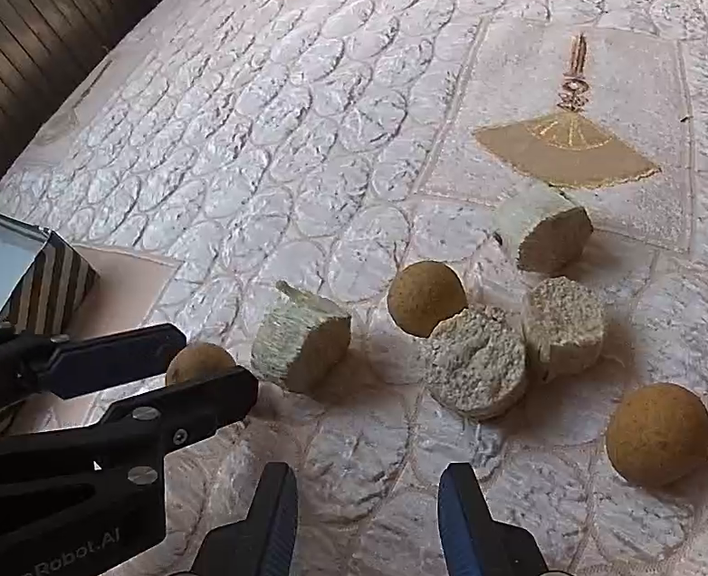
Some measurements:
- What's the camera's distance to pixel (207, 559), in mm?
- approximately 83 mm
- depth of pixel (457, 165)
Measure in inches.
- approximately 8.6 in
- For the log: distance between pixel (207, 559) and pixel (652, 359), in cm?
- approximately 13.3 cm
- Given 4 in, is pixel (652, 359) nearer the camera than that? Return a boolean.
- false
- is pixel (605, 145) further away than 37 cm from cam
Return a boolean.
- false
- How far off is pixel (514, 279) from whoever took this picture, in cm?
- approximately 18.0 cm
